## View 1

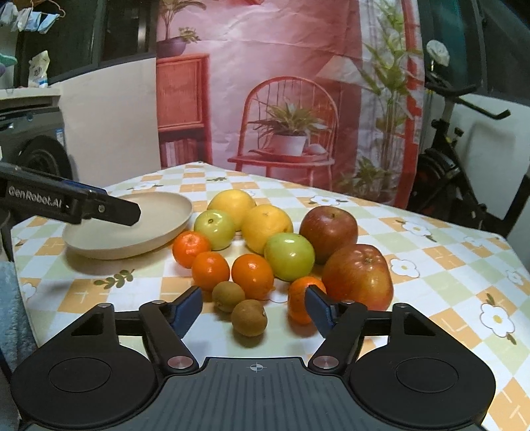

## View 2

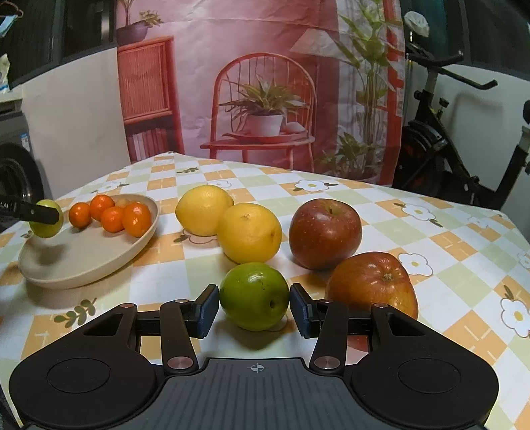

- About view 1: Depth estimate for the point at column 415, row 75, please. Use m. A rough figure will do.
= 0.84
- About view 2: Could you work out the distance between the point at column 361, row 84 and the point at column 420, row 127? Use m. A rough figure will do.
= 0.41
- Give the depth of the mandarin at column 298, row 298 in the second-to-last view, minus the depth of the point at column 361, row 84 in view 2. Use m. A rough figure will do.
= -0.76
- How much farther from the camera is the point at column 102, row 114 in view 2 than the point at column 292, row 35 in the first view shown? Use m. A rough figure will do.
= 0.20
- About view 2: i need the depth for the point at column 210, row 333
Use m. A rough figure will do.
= 0.16
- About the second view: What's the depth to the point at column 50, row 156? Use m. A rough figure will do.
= 0.91
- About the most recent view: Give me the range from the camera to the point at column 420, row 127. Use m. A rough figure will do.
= 1.05
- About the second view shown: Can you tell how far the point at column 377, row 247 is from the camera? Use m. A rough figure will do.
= 0.25
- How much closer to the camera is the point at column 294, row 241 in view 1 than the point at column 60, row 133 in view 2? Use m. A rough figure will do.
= 0.66
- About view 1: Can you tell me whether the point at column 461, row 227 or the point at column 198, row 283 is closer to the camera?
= point at column 198, row 283
